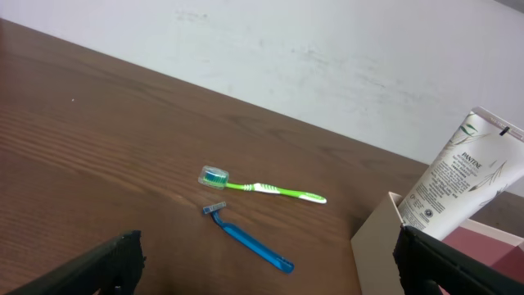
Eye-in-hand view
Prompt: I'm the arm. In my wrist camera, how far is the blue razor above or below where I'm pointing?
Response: Should be 15.8cm down.

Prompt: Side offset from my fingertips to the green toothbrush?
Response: Just about 6.4cm to the left.

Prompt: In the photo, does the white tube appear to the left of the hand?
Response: No.

